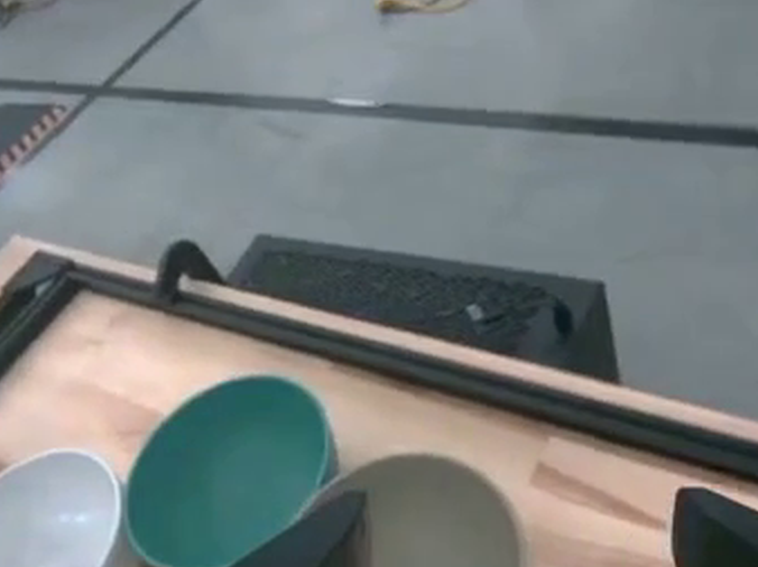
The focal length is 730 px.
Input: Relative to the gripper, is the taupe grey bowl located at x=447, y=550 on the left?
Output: Yes
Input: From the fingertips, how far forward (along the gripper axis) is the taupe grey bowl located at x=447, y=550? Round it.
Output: 29 cm
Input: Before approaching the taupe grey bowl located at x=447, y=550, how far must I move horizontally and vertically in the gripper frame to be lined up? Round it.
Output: Left by 1 cm, down by 19 cm
